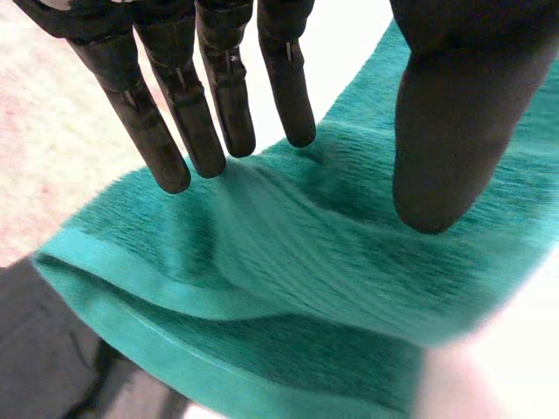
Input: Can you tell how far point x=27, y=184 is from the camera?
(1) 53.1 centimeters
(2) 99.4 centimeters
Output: 1
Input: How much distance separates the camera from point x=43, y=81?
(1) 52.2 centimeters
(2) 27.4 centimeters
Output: 1
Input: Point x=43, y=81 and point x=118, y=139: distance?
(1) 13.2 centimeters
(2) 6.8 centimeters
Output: 1
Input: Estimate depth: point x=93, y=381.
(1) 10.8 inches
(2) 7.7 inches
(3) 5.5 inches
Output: 2
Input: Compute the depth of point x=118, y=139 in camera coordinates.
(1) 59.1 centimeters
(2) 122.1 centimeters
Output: 1
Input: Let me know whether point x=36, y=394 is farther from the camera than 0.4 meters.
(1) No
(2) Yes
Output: 1
